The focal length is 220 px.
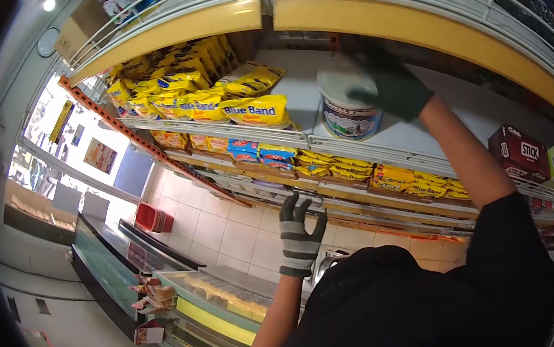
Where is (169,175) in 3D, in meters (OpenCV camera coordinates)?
(-1.568, 0.039, 2.841)

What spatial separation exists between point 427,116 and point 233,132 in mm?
476

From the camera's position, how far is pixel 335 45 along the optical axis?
1.968ft

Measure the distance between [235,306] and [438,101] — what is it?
1.592 m

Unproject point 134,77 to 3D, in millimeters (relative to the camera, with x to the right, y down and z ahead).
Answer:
(-602, -379, 673)

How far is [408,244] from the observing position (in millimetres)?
1748

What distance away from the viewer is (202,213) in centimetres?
247.6

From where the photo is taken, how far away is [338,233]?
197.0 cm

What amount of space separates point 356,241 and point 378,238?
219mm

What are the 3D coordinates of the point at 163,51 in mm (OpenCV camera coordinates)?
(-458, -459, 647)

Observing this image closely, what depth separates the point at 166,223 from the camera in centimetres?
239.7

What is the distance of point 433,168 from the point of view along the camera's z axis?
1.376 feet

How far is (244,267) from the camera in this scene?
6.872 feet

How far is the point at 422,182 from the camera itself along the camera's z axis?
0.591 metres

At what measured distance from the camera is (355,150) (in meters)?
0.481
